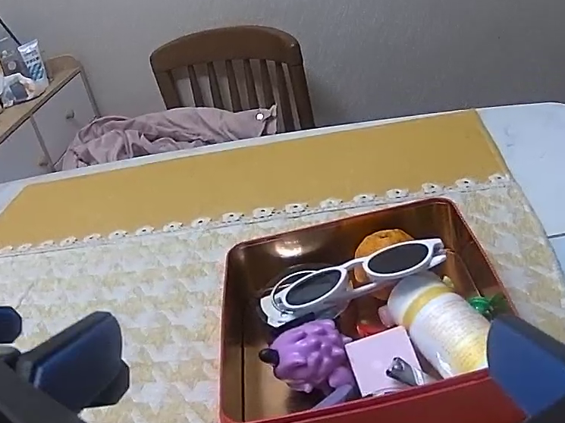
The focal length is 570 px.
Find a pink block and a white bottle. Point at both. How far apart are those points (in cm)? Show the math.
Pink block: pixel (380, 356), depth ~ 34.8 cm
White bottle: pixel (441, 322), depth ~ 33.8 cm
Offset in the image plane ~ 4.4 cm
Depth offset = 34.8 - 33.8 = 1.0 cm
Distance = sqrt(offset in the image plane**2 + depth offset**2) = sqrt(4.4**2 + 1.0**2) = 4.5 cm
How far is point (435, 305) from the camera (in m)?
0.35
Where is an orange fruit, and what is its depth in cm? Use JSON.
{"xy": [384, 240], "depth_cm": 41.0}
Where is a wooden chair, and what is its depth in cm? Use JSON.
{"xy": [232, 76], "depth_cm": 137.5}
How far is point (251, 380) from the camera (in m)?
0.39
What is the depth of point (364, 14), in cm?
133.1
